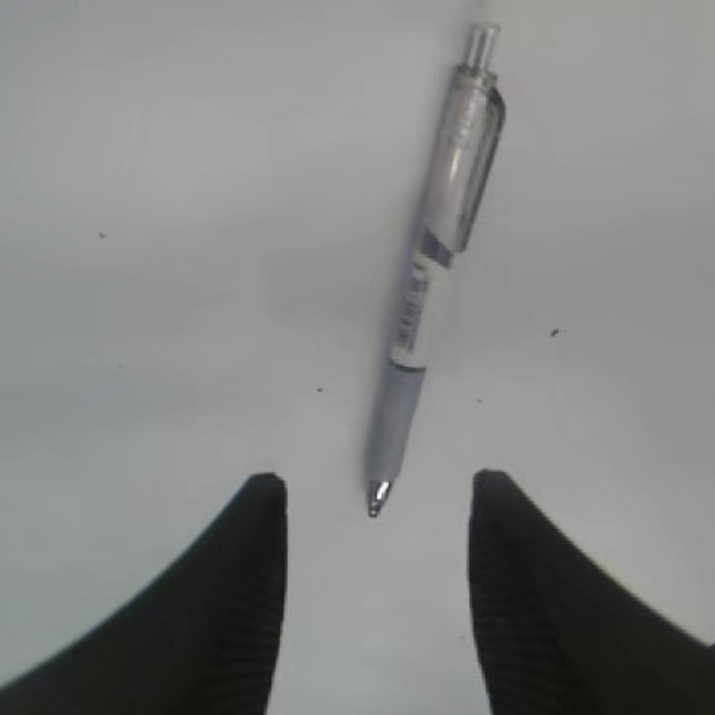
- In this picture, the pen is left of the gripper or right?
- right
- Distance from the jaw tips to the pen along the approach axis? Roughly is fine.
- around 4 in
